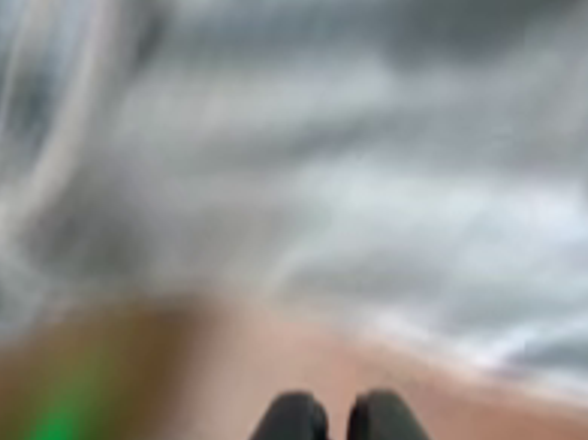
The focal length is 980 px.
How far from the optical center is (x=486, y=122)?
0.12 metres

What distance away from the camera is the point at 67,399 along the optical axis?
0.634ft

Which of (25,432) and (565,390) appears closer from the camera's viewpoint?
(565,390)

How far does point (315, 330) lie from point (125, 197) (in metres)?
0.05

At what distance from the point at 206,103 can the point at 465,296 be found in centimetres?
5.1

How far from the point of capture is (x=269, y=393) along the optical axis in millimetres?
182

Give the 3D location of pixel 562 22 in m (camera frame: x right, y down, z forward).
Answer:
(0.031, -0.023, 0.110)

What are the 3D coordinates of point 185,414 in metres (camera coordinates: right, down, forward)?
(-0.020, 0.036, 0.191)

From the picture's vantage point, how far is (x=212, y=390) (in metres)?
0.18

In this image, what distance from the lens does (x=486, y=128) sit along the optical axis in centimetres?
12.1

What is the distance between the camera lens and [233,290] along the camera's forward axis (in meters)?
0.15

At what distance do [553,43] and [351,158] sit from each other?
30 millimetres

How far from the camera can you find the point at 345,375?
0.571ft

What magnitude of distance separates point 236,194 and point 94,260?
0.02 metres

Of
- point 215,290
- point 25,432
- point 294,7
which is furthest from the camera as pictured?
point 25,432

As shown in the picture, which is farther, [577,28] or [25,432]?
[25,432]

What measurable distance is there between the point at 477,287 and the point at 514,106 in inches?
1.34

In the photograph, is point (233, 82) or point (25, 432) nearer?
point (233, 82)

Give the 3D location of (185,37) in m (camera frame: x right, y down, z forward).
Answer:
(-0.012, -0.021, 0.110)

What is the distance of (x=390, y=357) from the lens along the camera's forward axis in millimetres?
168

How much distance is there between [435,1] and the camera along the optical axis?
0.359 feet

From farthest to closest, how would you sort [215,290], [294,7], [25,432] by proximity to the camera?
[25,432] → [215,290] → [294,7]

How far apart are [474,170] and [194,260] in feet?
0.14
